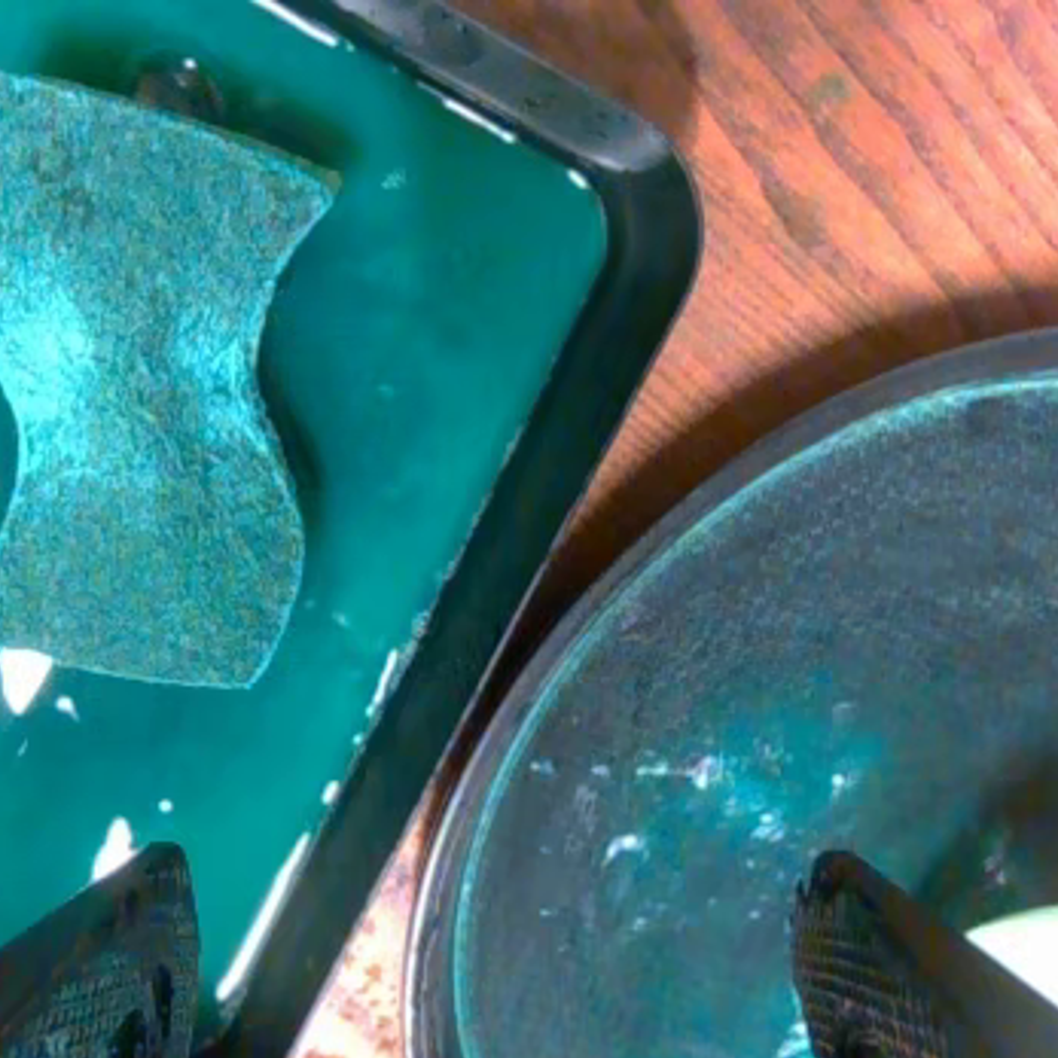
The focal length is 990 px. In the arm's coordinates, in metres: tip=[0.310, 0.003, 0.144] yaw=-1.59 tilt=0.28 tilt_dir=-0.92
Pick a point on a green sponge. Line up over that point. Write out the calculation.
Green sponge: pixel (141, 379)
Going straight down, the gripper lands at: (351, 515)
Offset right in the image ≈ -0.043 m
Offset up in the image ≈ 0.035 m
Image right, in the arm's axes = (cos(yaw), sin(yaw)) = (cos(-1.59), sin(-1.59)) = (-0.019, -1.000)
Image up, in the arm's axes = (-sin(yaw), cos(yaw)) = (1.000, -0.019)
Move = offset right × image right + offset up × image up = -0.043 × (-0.019, -1.000) + 0.035 × (1.000, -0.019) = (0.036, 0.042) m
New position = tip + move = (0.310, 0.003) + (0.036, 0.042) = (0.346, 0.045) m
Length of the move = √(0.036² + 0.042²) = 0.055 m
Lined up already (within 0.02 m)? 0.055 ≥ 0.02, so no
